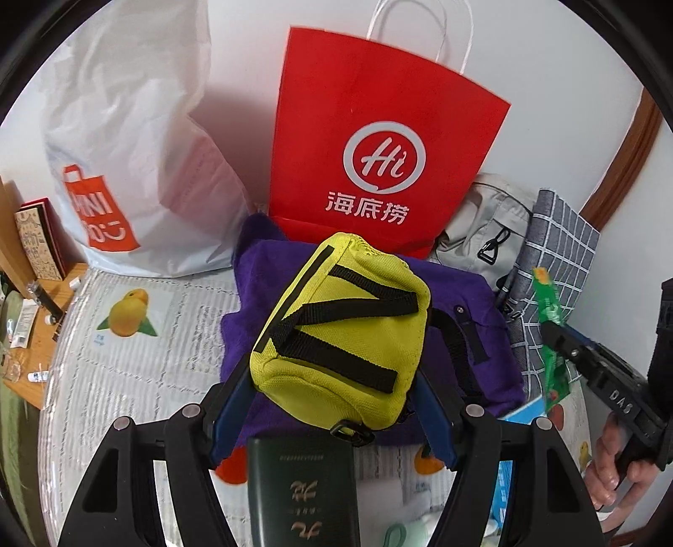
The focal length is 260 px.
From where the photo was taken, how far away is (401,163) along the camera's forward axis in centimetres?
23.6

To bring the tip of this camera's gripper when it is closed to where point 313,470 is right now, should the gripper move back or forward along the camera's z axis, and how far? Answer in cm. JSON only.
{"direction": "forward", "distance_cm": 1.9}

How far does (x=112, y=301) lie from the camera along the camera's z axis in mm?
233

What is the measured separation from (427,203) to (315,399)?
261 millimetres

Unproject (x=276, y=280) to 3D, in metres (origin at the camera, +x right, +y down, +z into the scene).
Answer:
(-0.062, -0.013, 0.281)

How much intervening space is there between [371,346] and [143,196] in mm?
194

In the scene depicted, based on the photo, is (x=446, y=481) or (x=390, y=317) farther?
(x=446, y=481)

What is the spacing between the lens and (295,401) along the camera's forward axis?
0.337 ft

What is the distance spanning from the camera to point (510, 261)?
33.5cm

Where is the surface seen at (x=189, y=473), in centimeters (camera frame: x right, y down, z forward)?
(-3.7, 4.7, 4.7)

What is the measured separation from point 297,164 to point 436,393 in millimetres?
241

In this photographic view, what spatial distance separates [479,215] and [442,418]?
0.331 metres

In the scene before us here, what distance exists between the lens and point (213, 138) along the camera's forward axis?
0.285 m

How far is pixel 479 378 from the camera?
0.288 m

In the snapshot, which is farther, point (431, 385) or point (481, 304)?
point (481, 304)

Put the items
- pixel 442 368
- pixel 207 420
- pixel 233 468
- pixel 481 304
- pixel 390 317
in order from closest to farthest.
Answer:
pixel 207 420 < pixel 390 317 < pixel 233 468 < pixel 442 368 < pixel 481 304

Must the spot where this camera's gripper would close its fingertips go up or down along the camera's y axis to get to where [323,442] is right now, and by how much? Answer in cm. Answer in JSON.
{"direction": "down", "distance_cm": 7.3}

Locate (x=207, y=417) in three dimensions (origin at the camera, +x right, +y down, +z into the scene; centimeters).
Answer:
(-4.1, 4.1, 7.1)

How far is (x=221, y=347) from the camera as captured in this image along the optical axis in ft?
0.810

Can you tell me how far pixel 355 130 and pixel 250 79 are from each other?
0.569 ft

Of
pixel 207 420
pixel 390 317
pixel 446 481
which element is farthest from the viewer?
pixel 446 481

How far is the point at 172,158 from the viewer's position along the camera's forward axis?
149 mm

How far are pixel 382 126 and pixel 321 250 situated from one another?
153 mm

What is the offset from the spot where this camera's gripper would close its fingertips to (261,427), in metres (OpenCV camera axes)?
(-0.056, 0.072, 0.050)

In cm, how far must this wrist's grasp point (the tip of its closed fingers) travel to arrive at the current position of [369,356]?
3.2

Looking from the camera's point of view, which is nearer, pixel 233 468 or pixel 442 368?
pixel 233 468

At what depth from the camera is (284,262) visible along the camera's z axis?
29.1cm
